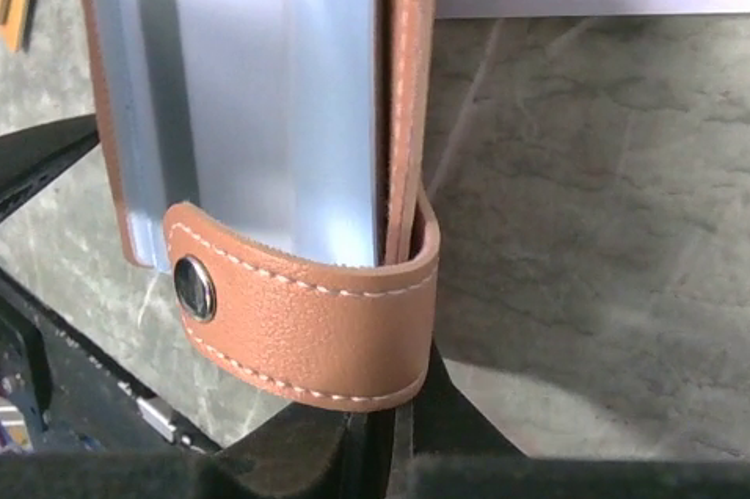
How distant is the small pink-brown leather card holder at column 297, row 322 from the gripper fingertips? Answer in mm. Use a full sentence.
Answer: Right now, the small pink-brown leather card holder at column 297, row 322 is 63 mm from the gripper tips.
